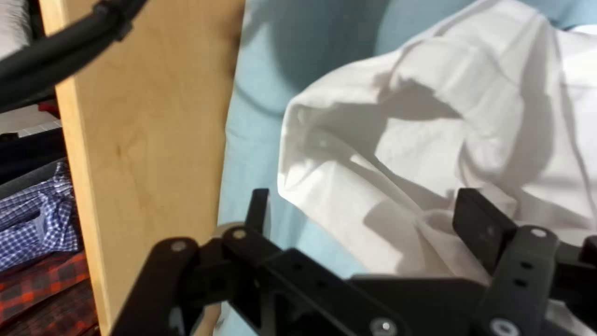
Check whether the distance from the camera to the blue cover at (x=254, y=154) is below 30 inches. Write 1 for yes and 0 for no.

1

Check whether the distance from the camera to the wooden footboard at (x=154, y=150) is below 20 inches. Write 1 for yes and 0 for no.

1

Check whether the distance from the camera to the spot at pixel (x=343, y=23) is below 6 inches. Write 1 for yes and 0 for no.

0

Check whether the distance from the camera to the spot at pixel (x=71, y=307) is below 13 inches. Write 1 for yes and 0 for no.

0

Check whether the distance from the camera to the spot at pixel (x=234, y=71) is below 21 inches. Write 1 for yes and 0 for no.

1

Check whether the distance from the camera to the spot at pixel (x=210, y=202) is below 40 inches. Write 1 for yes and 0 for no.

1

